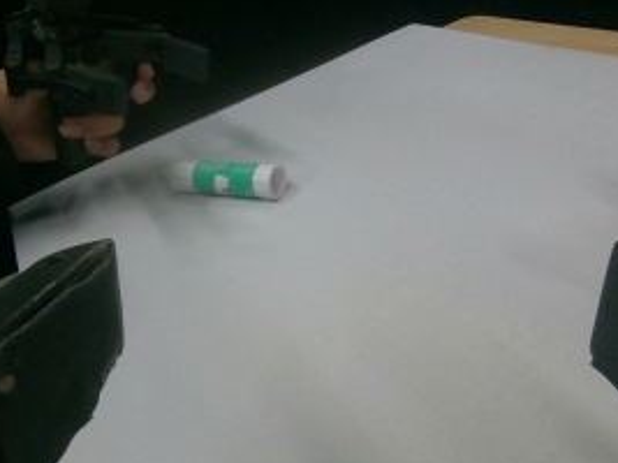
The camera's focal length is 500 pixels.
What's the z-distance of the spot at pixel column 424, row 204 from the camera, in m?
0.327 meters.
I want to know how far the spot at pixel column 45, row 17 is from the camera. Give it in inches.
13.6 inches.
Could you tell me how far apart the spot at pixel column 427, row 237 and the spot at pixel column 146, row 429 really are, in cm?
18.4 centimeters.
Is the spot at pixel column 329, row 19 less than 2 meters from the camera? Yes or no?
Yes.
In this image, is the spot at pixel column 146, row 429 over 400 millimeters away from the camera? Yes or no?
No.
